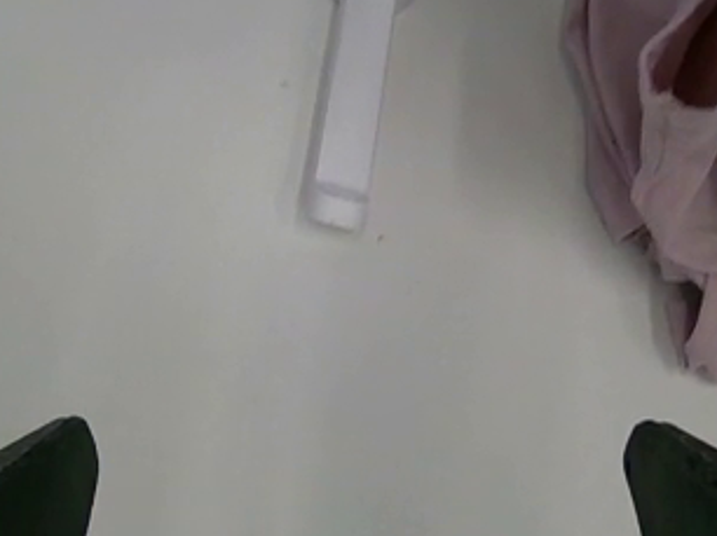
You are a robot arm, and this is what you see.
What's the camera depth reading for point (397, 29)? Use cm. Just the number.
55.9
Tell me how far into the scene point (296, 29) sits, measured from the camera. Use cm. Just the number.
54.2
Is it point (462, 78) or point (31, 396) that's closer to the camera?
point (31, 396)
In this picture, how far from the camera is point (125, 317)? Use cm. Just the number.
44.7
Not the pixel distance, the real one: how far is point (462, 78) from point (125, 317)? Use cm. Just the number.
24.7
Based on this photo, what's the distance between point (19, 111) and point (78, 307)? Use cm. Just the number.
11.5
